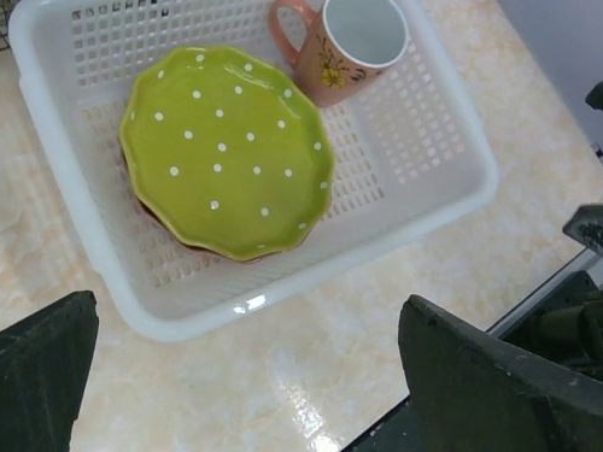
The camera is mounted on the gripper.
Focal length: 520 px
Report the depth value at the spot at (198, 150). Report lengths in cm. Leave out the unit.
44.3

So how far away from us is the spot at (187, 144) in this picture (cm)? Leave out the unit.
43.9

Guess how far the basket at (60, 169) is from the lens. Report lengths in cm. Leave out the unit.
32.2

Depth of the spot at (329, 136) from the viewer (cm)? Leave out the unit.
54.4

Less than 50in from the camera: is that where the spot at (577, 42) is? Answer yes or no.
yes

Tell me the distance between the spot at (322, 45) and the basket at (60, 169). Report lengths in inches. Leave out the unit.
9.8

